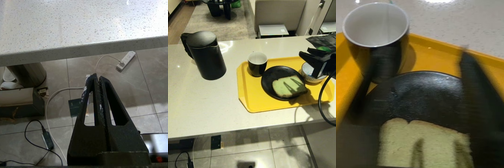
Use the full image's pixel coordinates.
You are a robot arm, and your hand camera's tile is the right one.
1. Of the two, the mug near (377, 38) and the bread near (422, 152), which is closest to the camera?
The bread
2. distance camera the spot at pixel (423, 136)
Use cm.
Roughly 29.9 centimeters
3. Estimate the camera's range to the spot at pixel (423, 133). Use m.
Roughly 0.303 meters
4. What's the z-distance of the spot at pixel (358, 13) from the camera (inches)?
Roughly 13.1 inches
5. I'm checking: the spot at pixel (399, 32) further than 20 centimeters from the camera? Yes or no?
Yes
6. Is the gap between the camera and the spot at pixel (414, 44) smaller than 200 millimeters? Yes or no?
No
